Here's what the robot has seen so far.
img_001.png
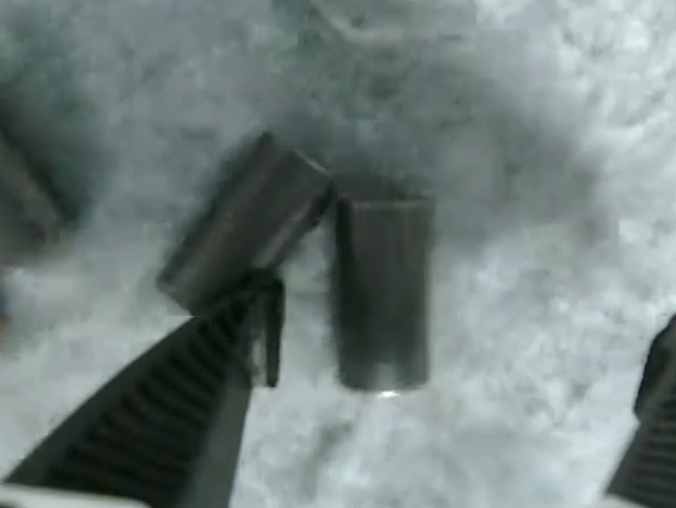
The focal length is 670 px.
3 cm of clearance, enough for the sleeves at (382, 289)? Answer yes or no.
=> Yes
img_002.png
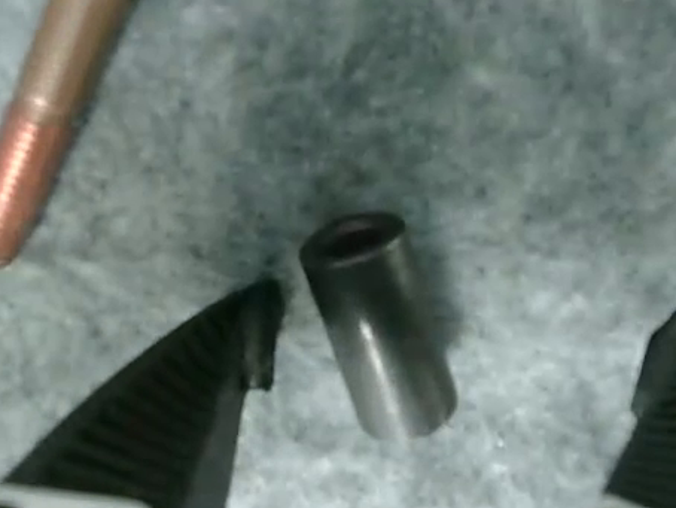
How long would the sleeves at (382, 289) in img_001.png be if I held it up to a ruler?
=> It's 3.5 cm long.
